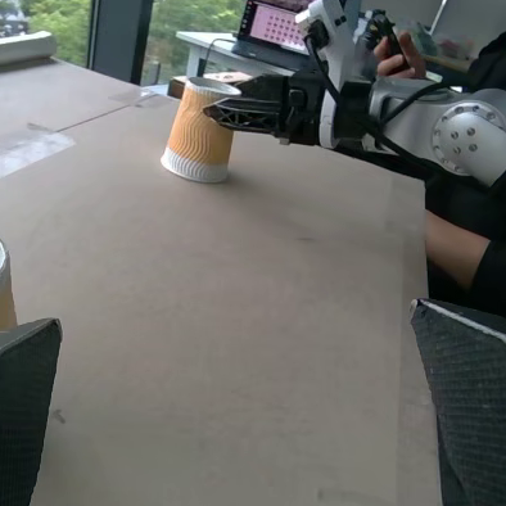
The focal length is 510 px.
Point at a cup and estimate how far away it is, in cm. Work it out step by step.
Pixel: (197, 154)
Opposite edges: (190, 178), (222, 82)
Size in pixels = sqrt((222 - 190)^2 + (178 - 82)^2) = 101 px
Physical size: about 9.5 cm
Distance from the camera = focal length * physical size / size in pixels = 510 * 9.5 / 101 = 48.0 cm
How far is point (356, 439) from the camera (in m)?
0.271
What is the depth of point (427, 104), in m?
0.385
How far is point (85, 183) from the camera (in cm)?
44.2
